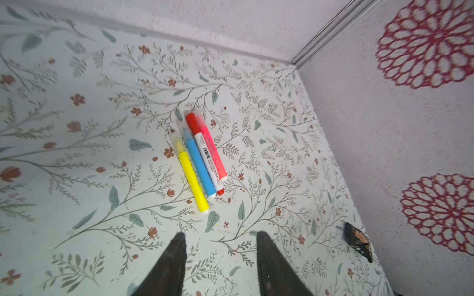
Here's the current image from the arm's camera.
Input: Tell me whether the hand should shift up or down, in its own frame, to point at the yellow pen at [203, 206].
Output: down
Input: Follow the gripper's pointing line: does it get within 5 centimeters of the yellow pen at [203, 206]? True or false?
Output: false
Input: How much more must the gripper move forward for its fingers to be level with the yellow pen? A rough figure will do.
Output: 13 centimeters
